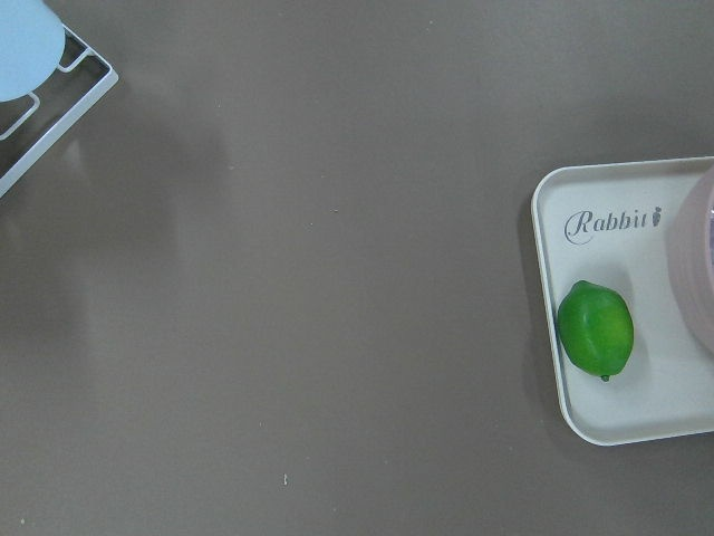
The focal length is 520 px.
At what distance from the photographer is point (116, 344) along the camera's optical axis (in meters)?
0.385

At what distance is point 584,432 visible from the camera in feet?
1.299

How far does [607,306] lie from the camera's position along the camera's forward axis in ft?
1.209

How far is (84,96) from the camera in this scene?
1.314 feet

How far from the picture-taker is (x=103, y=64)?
0.410 m

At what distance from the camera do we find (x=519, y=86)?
1.440 ft

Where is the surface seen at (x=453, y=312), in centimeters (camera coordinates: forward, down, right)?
(40.9, 3.3, 7.6)

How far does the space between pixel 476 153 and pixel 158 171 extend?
0.839 feet

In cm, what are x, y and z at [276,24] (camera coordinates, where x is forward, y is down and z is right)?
(42.9, -20.4, -6.7)

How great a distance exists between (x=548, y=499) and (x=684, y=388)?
14.3 cm

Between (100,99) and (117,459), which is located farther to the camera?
(100,99)

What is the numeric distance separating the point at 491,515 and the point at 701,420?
0.611ft

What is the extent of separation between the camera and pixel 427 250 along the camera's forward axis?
414 mm

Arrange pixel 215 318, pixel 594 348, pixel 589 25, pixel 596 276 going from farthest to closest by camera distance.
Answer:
pixel 589 25 > pixel 596 276 > pixel 215 318 > pixel 594 348

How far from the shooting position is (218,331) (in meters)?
0.392

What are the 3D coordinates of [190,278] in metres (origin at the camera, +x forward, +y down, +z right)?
(0.396, 0.006, -0.128)

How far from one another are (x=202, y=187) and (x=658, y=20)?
0.422m

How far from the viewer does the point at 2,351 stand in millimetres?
378

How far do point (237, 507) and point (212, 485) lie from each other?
2.4cm

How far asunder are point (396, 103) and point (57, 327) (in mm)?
316

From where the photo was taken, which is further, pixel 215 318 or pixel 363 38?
pixel 363 38

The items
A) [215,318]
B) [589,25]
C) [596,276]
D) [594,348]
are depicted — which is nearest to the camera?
[594,348]

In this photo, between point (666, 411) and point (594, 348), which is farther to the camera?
point (666, 411)
